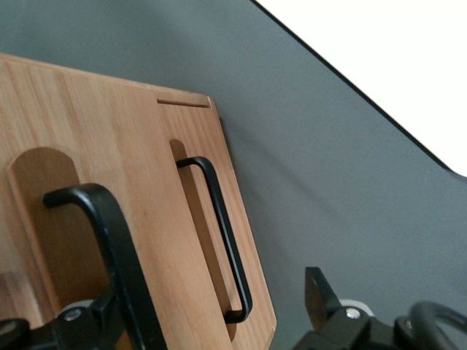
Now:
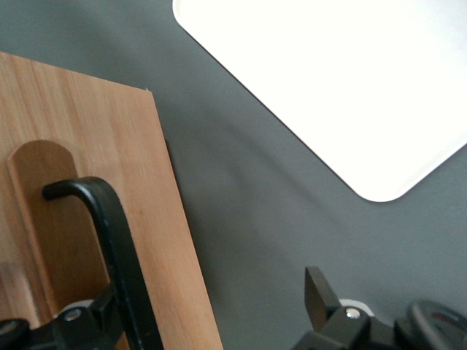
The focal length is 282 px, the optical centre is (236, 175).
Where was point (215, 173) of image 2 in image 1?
[278, 152]
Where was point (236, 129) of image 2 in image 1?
[303, 103]
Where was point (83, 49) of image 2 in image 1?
[126, 21]
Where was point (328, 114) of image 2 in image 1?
[417, 81]
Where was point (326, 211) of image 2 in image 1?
[409, 191]
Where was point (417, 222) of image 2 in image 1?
out of view
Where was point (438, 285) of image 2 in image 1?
out of view
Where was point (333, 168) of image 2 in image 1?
[421, 142]
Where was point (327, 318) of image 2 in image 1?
on the gripper
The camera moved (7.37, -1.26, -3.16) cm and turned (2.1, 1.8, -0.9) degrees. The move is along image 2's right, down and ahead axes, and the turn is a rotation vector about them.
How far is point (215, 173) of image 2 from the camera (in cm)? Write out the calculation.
In image 1: (278, 152)
Lens distortion: small
With the camera's turn undone = (278, 152) rotated by (-2.1, -1.8, 0.9) degrees = (269, 163)
Parallax in x = 269 - 215 = 54 px
Pixels from centre = 269 - 236 = 33 px
Depth = (focal length × move right - pixels from centre × move ahead) / parallax = (282 × 7.37 - 33 × (-3.16)) / 54 = (2078.34 - (-104.28)) / 54 = 2182.62 / 54 = 40.4 cm
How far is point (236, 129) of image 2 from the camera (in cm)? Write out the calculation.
In image 1: (303, 103)
Lens distortion: small
With the camera's turn undone = (303, 103) rotated by (-2.1, -1.8, 0.9) degrees = (294, 115)
Parallax in x = 294 - 236 = 58 px
Pixels from centre = 294 - 236 = 58 px
Depth = (focal length × move right - pixels from centre × move ahead) / parallax = (282 × 7.37 - 58 × (-3.16)) / 58 = (2078.34 - (-183.28)) / 58 = 2261.62 / 58 = 39.0 cm
